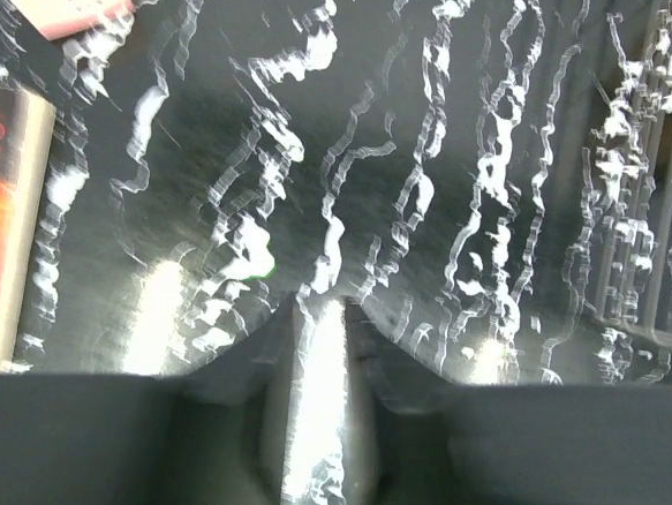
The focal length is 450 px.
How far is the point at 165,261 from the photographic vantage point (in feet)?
0.970

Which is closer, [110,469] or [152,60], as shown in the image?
[110,469]

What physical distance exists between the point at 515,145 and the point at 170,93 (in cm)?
25.4

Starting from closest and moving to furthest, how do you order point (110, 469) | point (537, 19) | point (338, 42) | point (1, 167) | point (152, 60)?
point (110, 469)
point (1, 167)
point (152, 60)
point (338, 42)
point (537, 19)

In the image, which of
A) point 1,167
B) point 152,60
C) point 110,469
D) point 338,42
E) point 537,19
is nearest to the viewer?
point 110,469

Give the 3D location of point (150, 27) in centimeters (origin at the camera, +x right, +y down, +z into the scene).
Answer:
(-12.4, -15.1, 29.4)

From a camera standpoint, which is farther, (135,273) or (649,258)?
(649,258)

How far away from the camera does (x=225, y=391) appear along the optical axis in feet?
0.225

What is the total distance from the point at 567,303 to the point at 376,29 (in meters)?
0.253

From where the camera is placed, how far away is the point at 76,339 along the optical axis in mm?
285

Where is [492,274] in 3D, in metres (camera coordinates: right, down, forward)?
(0.118, 0.017, 0.339)

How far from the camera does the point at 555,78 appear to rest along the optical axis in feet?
1.147

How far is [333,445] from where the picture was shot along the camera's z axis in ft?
1.038

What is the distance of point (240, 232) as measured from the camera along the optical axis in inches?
12.00

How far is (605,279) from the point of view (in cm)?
35.7

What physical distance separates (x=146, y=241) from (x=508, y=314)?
26.5cm

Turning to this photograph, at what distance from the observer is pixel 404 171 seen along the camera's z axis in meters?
0.326

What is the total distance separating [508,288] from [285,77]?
0.225m

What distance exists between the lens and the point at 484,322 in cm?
33.8

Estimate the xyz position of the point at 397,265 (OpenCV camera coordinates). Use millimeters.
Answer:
(44, 9, 325)

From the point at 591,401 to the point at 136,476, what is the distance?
32mm

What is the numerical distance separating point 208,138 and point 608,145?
309 mm
